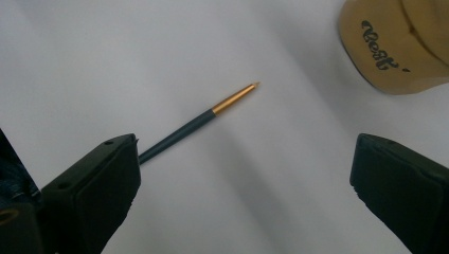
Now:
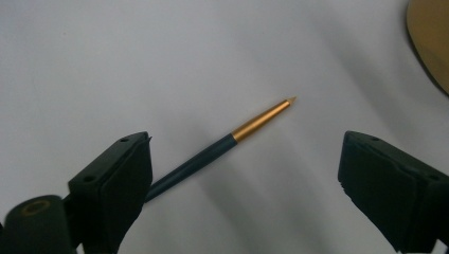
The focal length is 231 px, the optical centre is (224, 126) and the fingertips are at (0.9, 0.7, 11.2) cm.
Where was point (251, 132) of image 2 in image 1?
[226, 108]
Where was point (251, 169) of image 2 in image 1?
[230, 137]
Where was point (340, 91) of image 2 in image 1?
[293, 79]
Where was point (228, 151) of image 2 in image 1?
[209, 122]
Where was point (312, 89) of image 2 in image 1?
[272, 76]
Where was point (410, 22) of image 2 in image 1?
[341, 30]
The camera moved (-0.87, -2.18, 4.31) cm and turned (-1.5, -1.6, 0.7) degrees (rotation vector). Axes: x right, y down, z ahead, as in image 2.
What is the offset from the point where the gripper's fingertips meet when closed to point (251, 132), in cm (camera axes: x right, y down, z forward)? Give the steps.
Same point in image 1: (226, 108)
Lens distortion: small
Without the rotation = (226, 108) rotated by (1.5, 1.6, -0.7) degrees = (232, 102)
Parallax in y = 102 - 132 = -30 px
Pixels from centre = 102 - 126 = -24 px
Depth = (focal length · move down - pixels from centre · move ahead) / parallax = (231 · (-2.18) - (-24) · 4.31) / (-30) = (-503.58 - (-103.44)) / (-30) = -400.14 / (-30) = 13.3 cm
Right of the camera = (x - centre x) · depth / focal length = (251 - 224) · 13.3 / 231 = 1.6 cm
Down from the camera = (y - centre y) · depth / focal length = (132 - 126) · 13.3 / 231 = 0.3 cm
Offset = (right, down, depth) - fingertips = (1.6, 0.3, 13.3) - (0.9, 0.7, 11.2) = (0.7, -0.4, 2.1) cm
Between the fingers? no
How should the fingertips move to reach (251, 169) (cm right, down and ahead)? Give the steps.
Same point in image 1: (230, 137)
Lens distortion: small
Without the rotation = (230, 137) rotated by (1.5, 1.6, -0.7) degrees = (237, 131)
Parallax in y = 131 - 169 = -38 px
Pixels from centre = 131 - 126 = 5 px
Depth = (focal length · move down - pixels from centre · move ahead) / parallax = (231 · (-2.18) - 5 · 4.31) / (-38) = (-503.58 - 21.55) / (-38) = -525.13 / (-38) = 13.8 cm
Right of the camera = (x - centre x) · depth / focal length = (251 - 224) · 13.8 / 231 = 1.6 cm
Down from the camera = (y - centre y) · depth / focal length = (169 - 126) · 13.8 / 231 = 2.6 cm
Offset = (right, down, depth) - fingertips = (1.6, 2.6, 13.8) - (0.9, 0.7, 11.2) = (0.7, 1.9, 2.6) cm
Between the fingers? no
